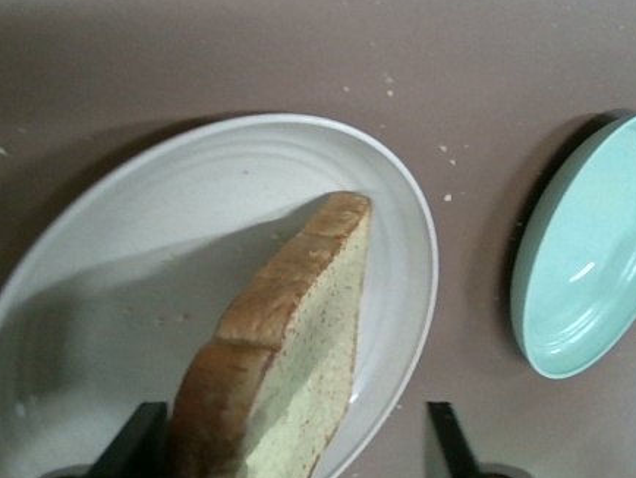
For alignment with the blue plate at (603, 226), the direction of travel is right.
On the wrist cam picture, the bread slice is away from where the fingers aim, vertically, by 19 millimetres up.
To be level with the blue plate, the gripper must still advance 262 millimetres.
The z-distance from the camera to the bread slice is 141 millimetres.
The left-right offset of the bread slice with respect to the end effector is 7 millimetres to the left.
